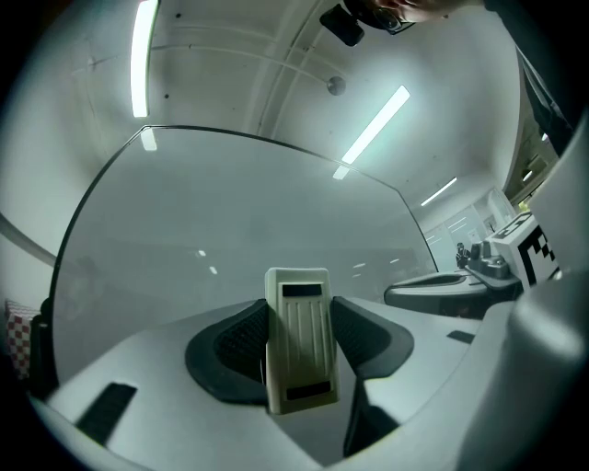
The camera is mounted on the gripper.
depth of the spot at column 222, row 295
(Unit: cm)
Around 17.7 cm
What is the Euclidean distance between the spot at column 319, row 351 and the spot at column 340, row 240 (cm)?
Around 26.5 cm
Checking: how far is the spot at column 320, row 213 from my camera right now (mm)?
Around 344 mm
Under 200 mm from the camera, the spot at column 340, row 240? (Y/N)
N
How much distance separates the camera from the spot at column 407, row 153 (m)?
Around 2.492 m
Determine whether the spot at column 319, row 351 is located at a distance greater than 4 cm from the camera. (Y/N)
Y
